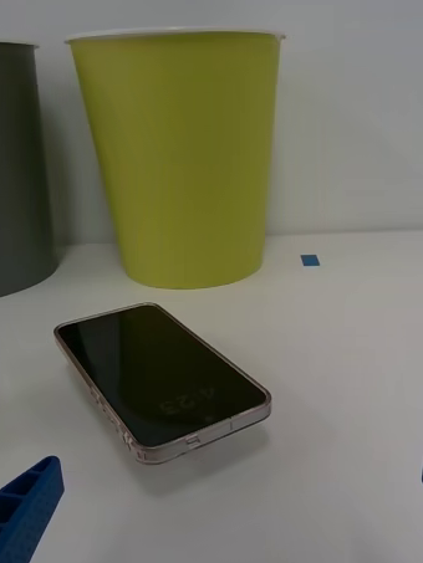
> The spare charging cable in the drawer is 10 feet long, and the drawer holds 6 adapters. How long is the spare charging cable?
The spare charging cable is 10 feet long.
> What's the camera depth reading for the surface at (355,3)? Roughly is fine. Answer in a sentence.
The distance from the camera to the surface at (355,3) is 553 mm.
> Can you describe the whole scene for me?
A smartphone in a clear case lies face up on a white surface. Behind it stand a yellow-green bin and, partly cut off at the left, a dark gray one, both in front of a pale wall. There is also a small blue square on the surface, and part of a blue gripper finger shows at the lower left.
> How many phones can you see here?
There is one phone.
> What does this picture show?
It shows a smartphone lying on a white surface in front of a yellow-green bin and a dark gray bin.
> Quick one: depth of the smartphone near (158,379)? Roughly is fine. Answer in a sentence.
The photo places the smartphone near (158,379) at a depth of 280 mm.
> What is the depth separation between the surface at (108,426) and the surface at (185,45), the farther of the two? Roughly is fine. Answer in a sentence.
Measured from the camera, the surface at (185,45) sits behind the surface at (108,426) by 96 mm.
